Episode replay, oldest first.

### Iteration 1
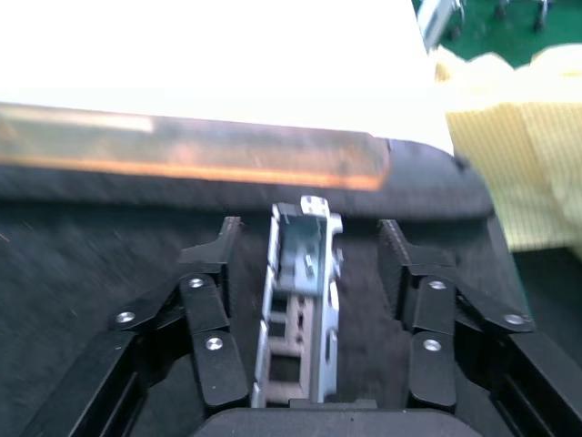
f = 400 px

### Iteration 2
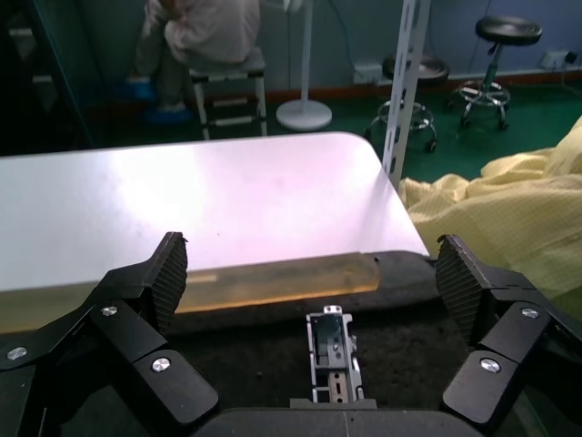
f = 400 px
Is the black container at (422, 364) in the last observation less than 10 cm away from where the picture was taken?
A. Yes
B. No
B
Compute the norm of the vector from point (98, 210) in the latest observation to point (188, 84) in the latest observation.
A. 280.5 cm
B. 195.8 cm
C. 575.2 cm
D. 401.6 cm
B
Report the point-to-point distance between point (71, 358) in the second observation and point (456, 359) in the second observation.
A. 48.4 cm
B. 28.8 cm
B
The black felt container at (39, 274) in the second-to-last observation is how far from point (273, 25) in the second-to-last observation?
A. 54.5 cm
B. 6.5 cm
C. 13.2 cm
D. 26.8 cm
D
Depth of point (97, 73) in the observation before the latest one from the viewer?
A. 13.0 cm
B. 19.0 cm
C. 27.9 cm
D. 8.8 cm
C
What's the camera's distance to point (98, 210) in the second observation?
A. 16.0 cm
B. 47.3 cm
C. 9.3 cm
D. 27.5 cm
B
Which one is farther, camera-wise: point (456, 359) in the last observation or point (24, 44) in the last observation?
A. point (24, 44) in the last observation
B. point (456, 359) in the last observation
A
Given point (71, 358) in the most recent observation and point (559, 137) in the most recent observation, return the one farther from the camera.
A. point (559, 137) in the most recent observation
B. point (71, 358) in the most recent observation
A
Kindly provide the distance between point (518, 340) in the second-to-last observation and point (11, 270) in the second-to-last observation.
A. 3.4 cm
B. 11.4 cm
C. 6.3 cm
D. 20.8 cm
D
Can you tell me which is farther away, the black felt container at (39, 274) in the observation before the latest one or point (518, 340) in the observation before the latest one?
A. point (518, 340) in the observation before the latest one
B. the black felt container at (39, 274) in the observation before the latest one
B
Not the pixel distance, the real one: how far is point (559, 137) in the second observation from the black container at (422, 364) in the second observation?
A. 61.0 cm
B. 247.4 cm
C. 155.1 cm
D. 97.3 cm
B
